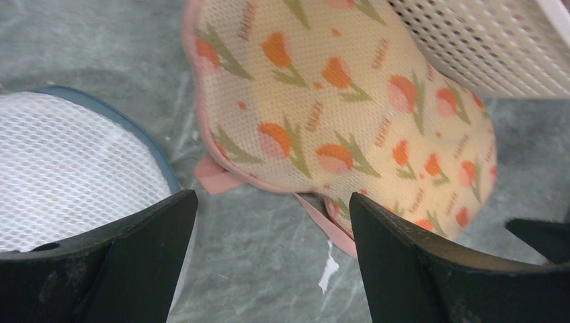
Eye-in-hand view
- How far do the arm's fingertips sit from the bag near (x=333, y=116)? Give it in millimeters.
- I'd put it at 84 mm.
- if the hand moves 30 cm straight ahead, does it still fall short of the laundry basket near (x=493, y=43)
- no
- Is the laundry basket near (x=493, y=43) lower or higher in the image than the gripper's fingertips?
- The laundry basket near (x=493, y=43) is higher in the image.
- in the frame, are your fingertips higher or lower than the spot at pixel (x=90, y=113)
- In the frame, the fingertips appear lower than the spot at pixel (x=90, y=113).
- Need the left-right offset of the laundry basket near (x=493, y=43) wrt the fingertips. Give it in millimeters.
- 146 mm to the right, more or less.
